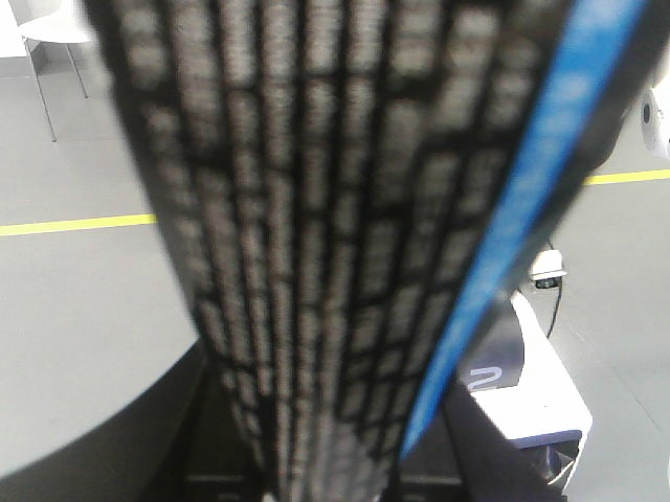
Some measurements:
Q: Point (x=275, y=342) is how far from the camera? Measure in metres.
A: Approx. 0.06 meters.
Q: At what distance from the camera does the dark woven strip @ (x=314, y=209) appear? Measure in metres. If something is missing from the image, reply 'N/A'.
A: Approx. 0.05 meters.
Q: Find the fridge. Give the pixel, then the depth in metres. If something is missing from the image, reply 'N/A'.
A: N/A
